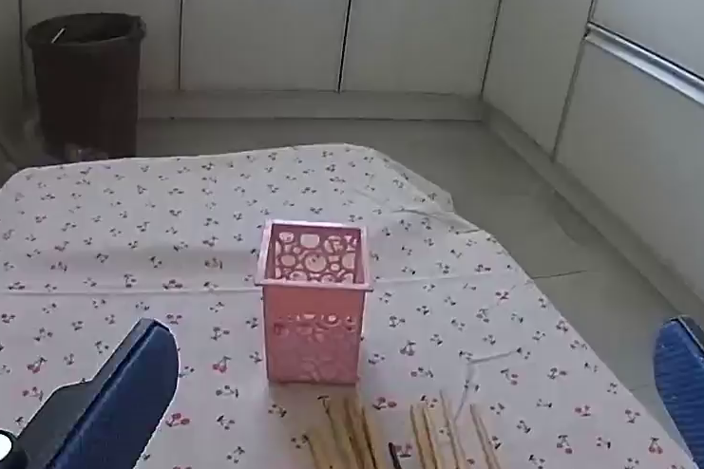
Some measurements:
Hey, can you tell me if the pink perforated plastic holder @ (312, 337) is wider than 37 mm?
Yep
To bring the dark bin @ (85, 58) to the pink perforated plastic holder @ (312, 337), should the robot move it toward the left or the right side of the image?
Right
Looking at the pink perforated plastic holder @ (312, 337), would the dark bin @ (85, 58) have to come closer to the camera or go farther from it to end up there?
Closer
